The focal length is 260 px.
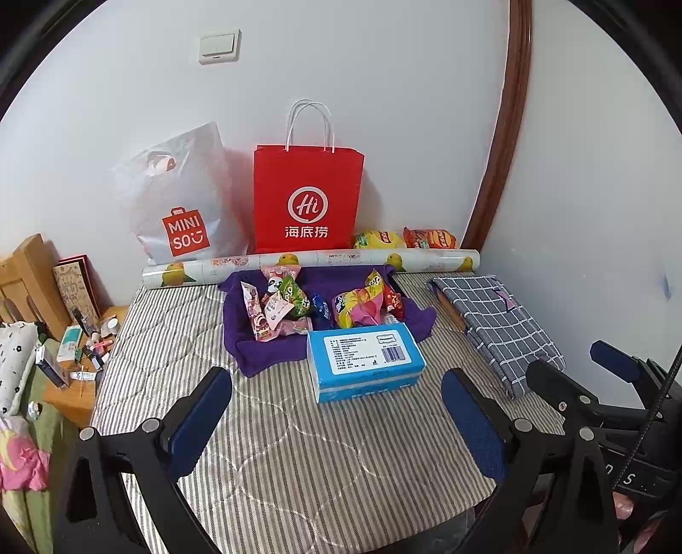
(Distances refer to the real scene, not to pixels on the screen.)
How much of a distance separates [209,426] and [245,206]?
607 mm

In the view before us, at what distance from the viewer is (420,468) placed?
27.5 centimetres

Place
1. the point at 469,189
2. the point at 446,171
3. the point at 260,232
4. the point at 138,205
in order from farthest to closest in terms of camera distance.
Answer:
the point at 469,189 → the point at 446,171 → the point at 260,232 → the point at 138,205

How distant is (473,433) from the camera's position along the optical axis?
0.08 metres

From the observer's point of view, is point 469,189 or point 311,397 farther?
point 469,189

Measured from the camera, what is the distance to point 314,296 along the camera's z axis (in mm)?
474

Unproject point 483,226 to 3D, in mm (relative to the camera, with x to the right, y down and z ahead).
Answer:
(500, -234, 762)

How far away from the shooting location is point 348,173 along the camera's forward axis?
0.51 m

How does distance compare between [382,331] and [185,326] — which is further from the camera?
[185,326]

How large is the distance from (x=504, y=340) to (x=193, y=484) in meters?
0.58

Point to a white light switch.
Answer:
(219, 46)

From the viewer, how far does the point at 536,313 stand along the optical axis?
603mm

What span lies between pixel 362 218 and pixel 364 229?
3.5 centimetres

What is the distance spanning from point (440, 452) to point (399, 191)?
63.7 cm

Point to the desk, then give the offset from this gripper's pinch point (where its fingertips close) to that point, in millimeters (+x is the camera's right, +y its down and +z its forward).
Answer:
[298,447], offset (-47, 155, 158)

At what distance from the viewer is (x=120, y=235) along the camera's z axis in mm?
529

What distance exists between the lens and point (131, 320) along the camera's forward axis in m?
0.41

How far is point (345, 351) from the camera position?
13.83 inches

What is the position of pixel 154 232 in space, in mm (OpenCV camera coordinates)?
(-382, -134, 447)

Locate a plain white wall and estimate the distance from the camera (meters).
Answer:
(383, 85), 0.468 meters
